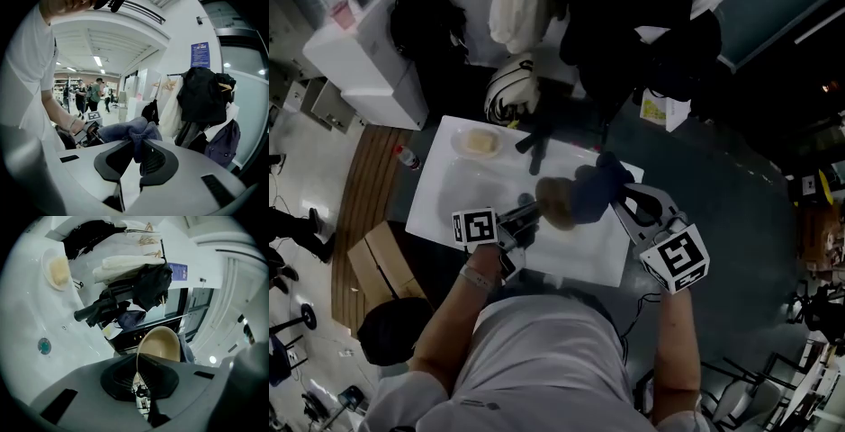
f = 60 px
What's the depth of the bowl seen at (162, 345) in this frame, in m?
Roughly 0.134 meters.
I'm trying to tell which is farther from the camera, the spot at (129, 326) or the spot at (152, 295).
The spot at (129, 326) is more distant.
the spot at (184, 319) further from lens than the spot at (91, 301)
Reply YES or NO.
YES
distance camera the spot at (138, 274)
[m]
0.485 meters or so.
